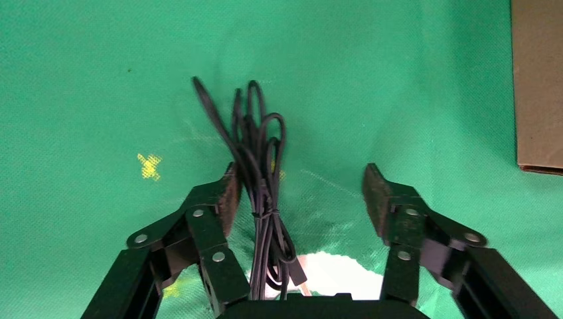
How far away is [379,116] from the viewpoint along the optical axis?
0.170m

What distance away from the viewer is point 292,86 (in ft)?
0.537

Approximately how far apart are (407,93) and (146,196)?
161 millimetres

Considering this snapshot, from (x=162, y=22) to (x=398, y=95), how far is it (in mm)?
138

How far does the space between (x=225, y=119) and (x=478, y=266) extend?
5.13 inches

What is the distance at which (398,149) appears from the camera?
17.3 cm

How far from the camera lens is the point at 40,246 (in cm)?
15.6

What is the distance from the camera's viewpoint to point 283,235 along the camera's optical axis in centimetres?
15.7

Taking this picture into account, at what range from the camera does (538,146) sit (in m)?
0.168

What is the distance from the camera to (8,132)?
15.1 cm

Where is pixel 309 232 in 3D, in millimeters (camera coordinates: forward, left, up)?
(170, -15, -41)

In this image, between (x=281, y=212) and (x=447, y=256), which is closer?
(x=447, y=256)

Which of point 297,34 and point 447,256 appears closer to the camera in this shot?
point 447,256

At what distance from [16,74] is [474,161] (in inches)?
10.34

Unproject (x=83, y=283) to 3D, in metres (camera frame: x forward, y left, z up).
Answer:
(0.160, 0.111, -0.067)

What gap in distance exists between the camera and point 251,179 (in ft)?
0.517

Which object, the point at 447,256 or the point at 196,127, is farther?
the point at 196,127

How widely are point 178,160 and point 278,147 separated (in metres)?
0.056

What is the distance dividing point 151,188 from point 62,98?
0.066 meters

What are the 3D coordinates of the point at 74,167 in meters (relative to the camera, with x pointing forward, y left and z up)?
(0.155, 0.113, -0.003)

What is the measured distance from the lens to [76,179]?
156 mm
